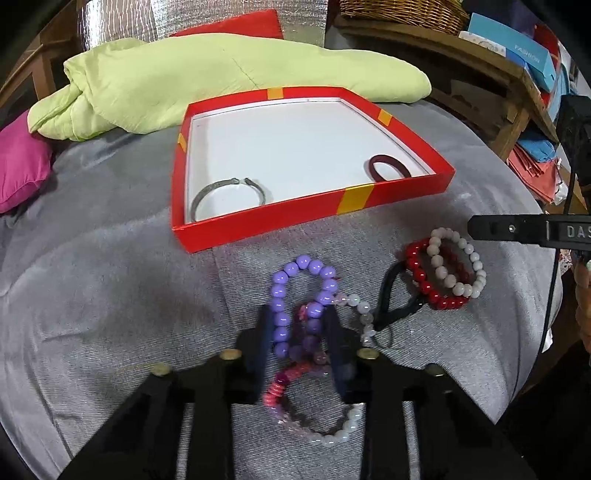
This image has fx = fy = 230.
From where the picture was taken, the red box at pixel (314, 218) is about 17 cm away.
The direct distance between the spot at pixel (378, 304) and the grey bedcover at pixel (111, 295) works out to 20 cm.
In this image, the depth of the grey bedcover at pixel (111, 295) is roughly 13 cm.
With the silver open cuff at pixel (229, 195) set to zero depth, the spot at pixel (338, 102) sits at 14 cm.
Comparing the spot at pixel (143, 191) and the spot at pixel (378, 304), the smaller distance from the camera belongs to the spot at pixel (378, 304).
